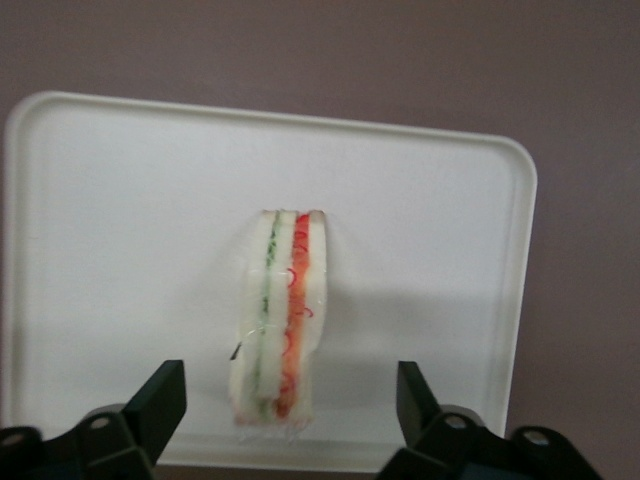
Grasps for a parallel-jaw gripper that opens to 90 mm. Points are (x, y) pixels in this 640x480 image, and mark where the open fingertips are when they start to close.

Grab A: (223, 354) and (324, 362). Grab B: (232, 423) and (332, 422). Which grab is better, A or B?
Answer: A

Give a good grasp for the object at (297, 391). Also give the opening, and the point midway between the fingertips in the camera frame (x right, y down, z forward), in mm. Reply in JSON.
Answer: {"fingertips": [[226, 320], [337, 329]], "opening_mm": 73, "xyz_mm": [-26, 52, 253]}

